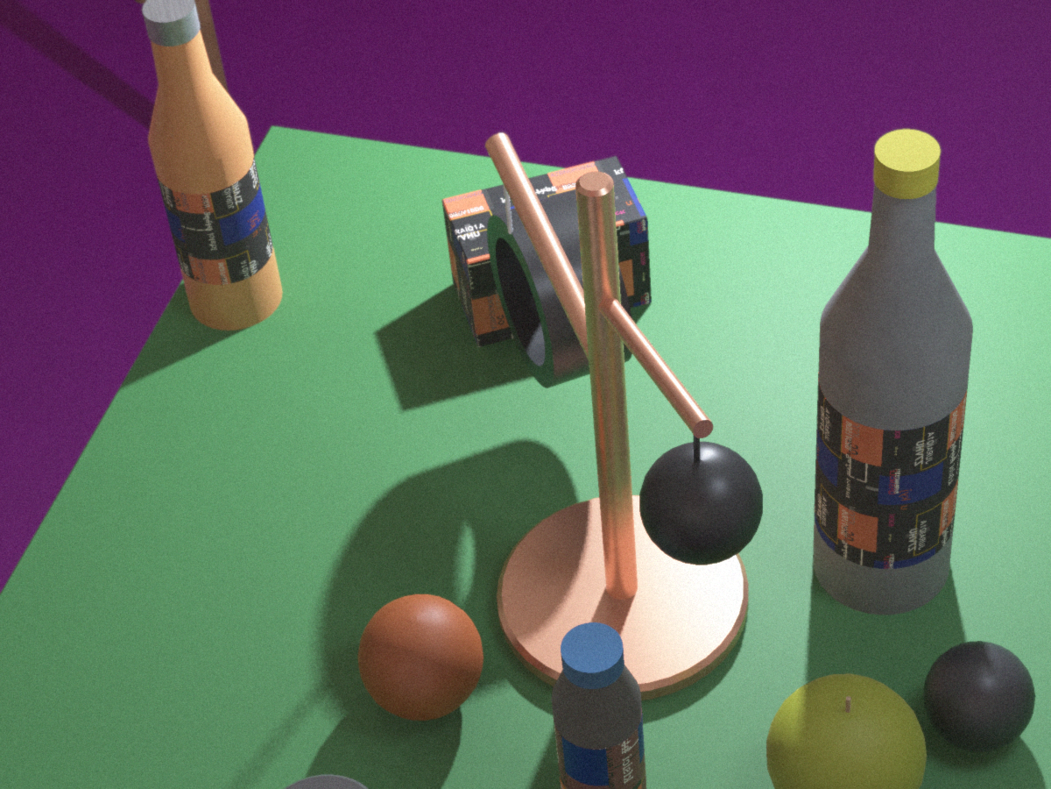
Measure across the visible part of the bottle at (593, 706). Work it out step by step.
Real size ≈ 4.3 cm
Endpoints: (553, 709), (640, 704)
Size in the image = √((640 - 553)² + (709 - 704)²) = 87 px
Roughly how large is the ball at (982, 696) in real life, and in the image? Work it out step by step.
Real size ≈ 5.6 cm
Endpoints: (923, 696), (1034, 696)
Size in the image = 1034 - 923 = 111 px
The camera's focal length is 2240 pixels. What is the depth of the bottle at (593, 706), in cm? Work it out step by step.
Depth = focal length · real size / size in the image = 2240 · 4.3 / 87 = 110.7 cm
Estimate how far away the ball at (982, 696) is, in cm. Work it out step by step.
Depth = focal length · real size / size in the image = 2240 · 5.6 / 111 = 113.0 cm
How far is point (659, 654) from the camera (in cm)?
120.8
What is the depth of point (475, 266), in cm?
134.9
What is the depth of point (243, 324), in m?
1.424
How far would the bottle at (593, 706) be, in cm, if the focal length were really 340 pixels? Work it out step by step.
Depth = focal length · real size / size in the image = 340 · 4.3 / 87 = 16.8 cm
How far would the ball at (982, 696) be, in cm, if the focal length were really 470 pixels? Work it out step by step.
Depth = focal length · real size / size in the image = 470 · 5.6 / 111 = 23.7 cm
